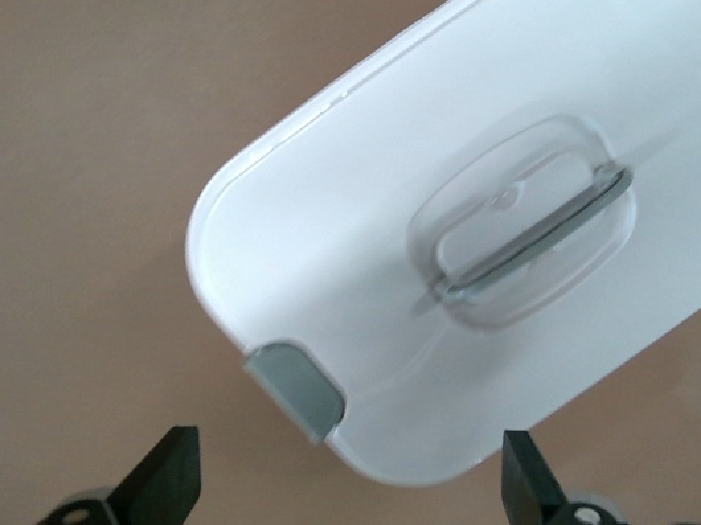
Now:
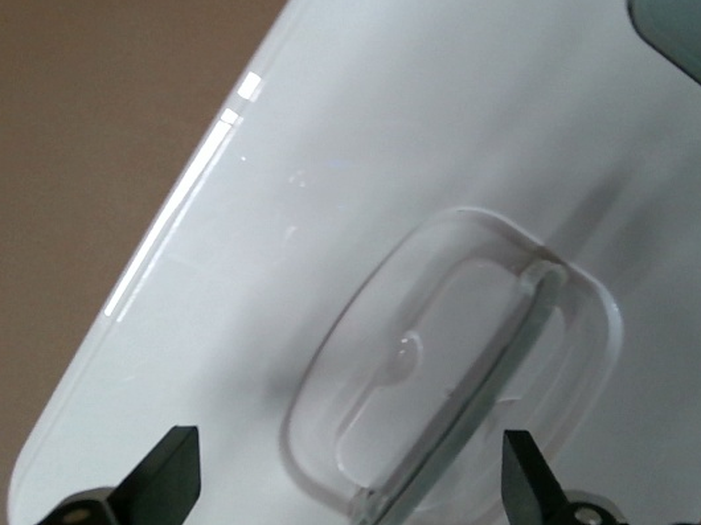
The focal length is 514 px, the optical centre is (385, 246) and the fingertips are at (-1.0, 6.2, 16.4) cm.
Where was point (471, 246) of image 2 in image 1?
[571, 144]
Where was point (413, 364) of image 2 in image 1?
[512, 202]
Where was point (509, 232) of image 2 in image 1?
[598, 144]
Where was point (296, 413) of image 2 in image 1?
[424, 209]
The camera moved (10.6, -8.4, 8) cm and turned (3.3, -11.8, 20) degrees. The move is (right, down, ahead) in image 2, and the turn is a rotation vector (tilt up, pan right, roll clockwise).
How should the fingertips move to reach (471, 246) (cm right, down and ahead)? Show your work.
Match in image 1: (571, 144)
Lens distortion: small
With the camera's turn undone = (571, 144) rotated by (-3.3, 11.8, -20) degrees = (649, 85)
Disparity in x = 649 - 471 = 178 px
Pixels from centre = 649 - 385 = 264 px
Depth = (focal length * move right - pixels from centre * move ahead) / disparity = (514 * 10.6 - 264 * 8) / 178 = (5448.4 - 2112) / 178 = 3336.4 / 178 = 18.7 cm
Right of the camera = (x - centre x) * depth / focal length = (471 - 385) * 18.7 / 514 = 3.1 cm
Down from the camera = (y - centre y) * depth / focal length = (246 - 246) * 18.7 / 514 = 0.0 cm
Offset = (right, down, depth) - fingertips = (3.1, 0.0, 18.7) - (-1.0, 6.2, 16.4) = (4.1, -6.2, 2.3) cm
Between the fingers? no
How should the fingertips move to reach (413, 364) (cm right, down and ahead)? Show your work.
Match in image 1: (512, 202)
Lens distortion: small
With the camera's turn undone = (512, 202) rotated by (-3.3, 11.8, -20) degrees = (609, 167)
Disparity in y = 167 - 364 = -197 px
Pixels from centre = 167 - 246 = -79 px
Depth = (focal length * move down - pixels from centre * move ahead) / disparity = (514 * (-8.4) - (-79) * 8) / (-197) = (-4317.6 - (-632)) / (-197) = -3685.6 / (-197) = 18.7 cm
Right of the camera = (x - centre x) * depth / focal length = (413 - 385) * 18.7 / 514 = 1.0 cm
Down from the camera = (y - centre y) * depth / focal length = (364 - 246) * 18.7 / 514 = 4.3 cm
Offset = (right, down, depth) - fingertips = (1.0, 4.3, 18.7) - (-1.0, 6.2, 16.4) = (2.0, -1.9, 2.3) cm
Between the fingers? no
